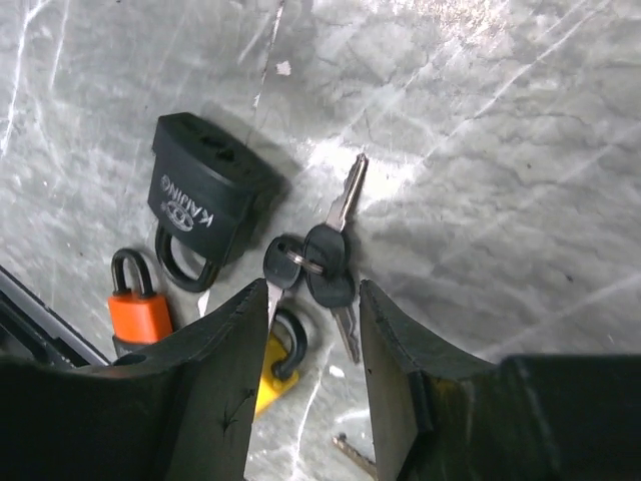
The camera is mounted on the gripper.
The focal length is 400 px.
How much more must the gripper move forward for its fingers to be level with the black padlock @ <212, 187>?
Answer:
1.4 inches
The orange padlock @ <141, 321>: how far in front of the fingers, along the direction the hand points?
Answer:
1.1 inches
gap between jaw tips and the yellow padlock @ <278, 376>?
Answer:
2.6 inches
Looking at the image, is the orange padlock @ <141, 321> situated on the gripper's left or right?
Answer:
Left
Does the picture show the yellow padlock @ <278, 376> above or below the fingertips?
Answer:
Below
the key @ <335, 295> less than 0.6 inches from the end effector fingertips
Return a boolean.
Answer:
False
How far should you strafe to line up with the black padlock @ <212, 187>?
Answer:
Left 1.6 inches
